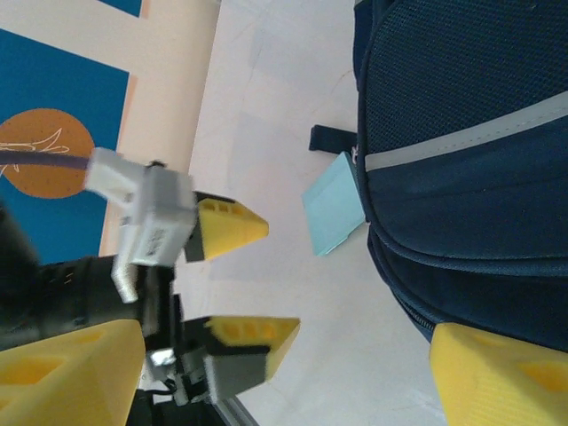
Input: Need depth of the spot at pixel 454,205 from the camera. I need it in inches.
Output: 6 in
Input: What's the distance between the spot at pixel 292,85 and the spot at pixel 454,205? I need it in inches.
Output: 14 in
Input: Is the spot at pixel 292,85 at a shallower depth than the spot at pixel 117,59?
Output: yes
Input: Find the distance between the spot at pixel 179,214 and the camera. I need it in inches.
Output: 7 in
Input: the spot at pixel 443,232 further than 3 in from cam
Output: yes
